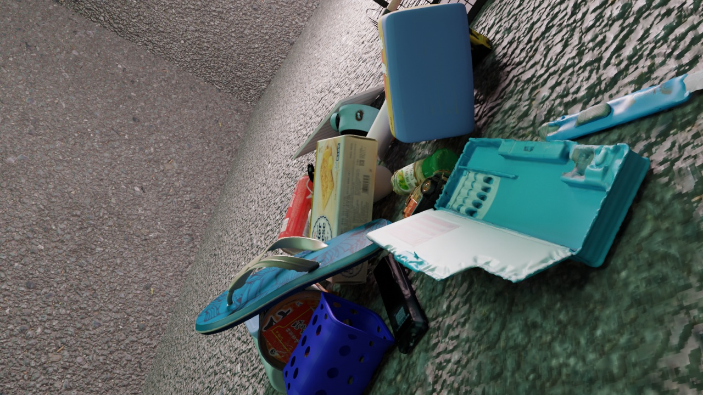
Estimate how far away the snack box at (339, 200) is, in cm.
74.5
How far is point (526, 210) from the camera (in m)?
0.430
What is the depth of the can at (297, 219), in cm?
103.0
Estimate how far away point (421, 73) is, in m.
0.624
